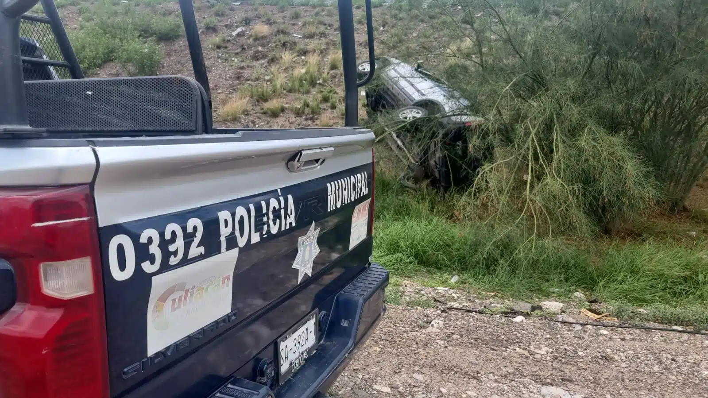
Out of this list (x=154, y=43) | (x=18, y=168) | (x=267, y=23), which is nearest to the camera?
(x=18, y=168)

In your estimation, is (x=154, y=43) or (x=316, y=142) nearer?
(x=316, y=142)

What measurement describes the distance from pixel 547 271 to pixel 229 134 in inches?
160

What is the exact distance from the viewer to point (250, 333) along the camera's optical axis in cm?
193

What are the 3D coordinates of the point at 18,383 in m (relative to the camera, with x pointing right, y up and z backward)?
(-0.73, -0.40, -1.24)

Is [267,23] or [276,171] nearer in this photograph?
[276,171]

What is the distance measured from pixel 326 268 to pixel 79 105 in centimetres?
116

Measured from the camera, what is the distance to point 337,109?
1322 centimetres

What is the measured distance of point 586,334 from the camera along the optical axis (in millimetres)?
4125

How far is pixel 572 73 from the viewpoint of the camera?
585cm

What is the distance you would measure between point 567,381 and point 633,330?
3.80ft

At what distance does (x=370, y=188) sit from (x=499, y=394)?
55.9 inches

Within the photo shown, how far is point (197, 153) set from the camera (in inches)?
61.1

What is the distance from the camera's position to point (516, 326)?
4.25 m

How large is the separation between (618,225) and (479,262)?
179cm

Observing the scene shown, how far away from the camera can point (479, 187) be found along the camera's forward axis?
5613 millimetres

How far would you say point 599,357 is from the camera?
3.76m

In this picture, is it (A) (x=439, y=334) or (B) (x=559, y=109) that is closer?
(A) (x=439, y=334)

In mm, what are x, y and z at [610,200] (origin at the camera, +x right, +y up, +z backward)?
(2462, -13, -5465)

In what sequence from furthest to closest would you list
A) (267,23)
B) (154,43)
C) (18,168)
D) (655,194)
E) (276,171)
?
1. (267,23)
2. (154,43)
3. (655,194)
4. (276,171)
5. (18,168)

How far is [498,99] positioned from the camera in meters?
5.77

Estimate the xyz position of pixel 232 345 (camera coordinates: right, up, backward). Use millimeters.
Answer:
(-391, -469, -1827)

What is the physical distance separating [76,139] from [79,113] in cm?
97
